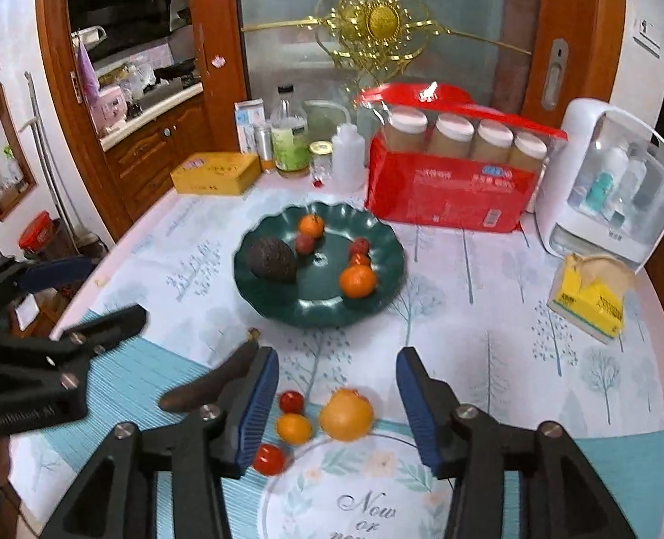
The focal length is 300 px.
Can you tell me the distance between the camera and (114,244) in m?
1.173

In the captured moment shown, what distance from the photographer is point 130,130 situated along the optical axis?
40.71 inches

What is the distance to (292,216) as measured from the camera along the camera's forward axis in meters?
0.481

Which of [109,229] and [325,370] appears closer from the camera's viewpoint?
[325,370]

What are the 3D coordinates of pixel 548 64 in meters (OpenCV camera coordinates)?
(0.403, -0.390, 0.352)

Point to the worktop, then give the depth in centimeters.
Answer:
[508,311], 36.6 centimeters

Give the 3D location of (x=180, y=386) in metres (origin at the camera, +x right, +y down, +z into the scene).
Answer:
(-0.165, 0.127, 0.280)

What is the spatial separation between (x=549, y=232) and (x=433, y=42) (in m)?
0.406

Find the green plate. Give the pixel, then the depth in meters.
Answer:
(384,281), 0.388 meters

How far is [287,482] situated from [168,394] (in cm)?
15.6

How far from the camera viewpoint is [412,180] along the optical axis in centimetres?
41.3

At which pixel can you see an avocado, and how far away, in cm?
(271, 258), 37.6 cm

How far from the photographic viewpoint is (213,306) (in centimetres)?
38.6

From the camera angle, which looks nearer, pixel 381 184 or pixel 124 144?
pixel 381 184

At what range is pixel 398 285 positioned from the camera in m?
0.404

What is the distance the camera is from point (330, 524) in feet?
0.682

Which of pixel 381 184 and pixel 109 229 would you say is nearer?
pixel 381 184

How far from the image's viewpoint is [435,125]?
35.9cm

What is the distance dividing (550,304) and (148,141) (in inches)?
64.24

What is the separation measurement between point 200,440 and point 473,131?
437 mm
